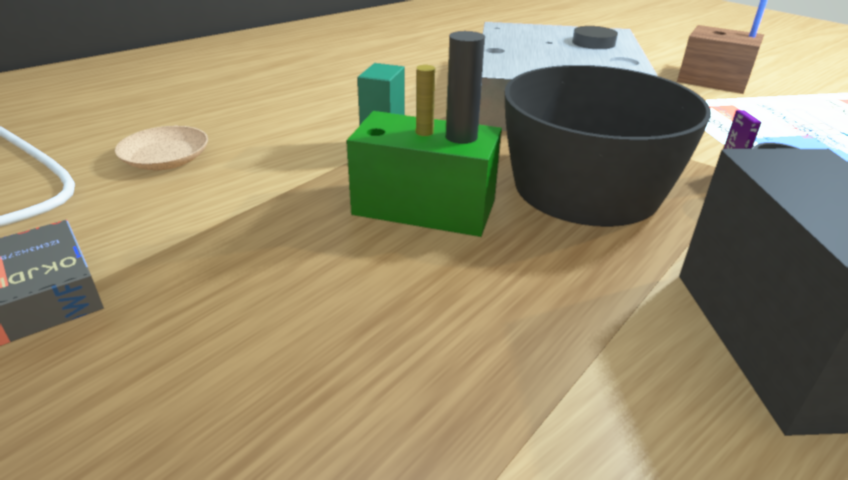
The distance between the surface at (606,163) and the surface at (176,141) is 351 mm.
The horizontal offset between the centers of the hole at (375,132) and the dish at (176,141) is 192 mm.
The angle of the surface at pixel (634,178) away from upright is 11°.
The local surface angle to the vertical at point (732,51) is 0°.
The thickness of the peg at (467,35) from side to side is 21 mm.
